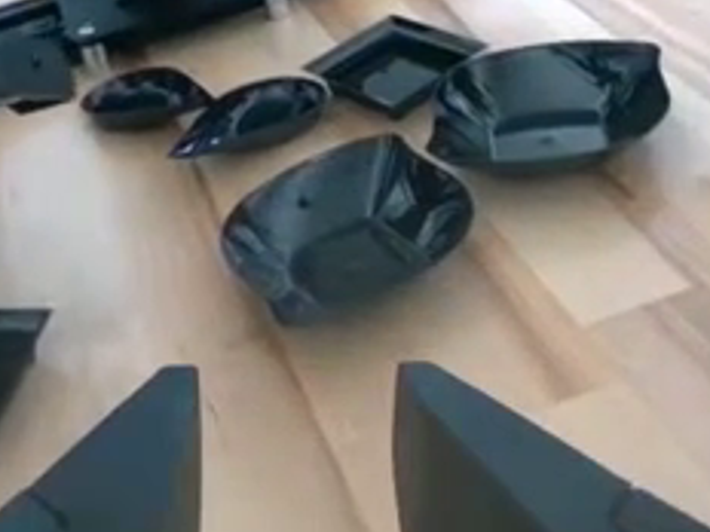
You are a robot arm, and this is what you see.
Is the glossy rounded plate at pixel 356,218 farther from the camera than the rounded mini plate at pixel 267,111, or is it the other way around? The rounded mini plate.
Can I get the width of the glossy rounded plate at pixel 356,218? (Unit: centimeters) About 8.8 centimeters.
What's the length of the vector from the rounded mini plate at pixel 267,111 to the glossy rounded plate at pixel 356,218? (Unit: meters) About 0.114 meters.
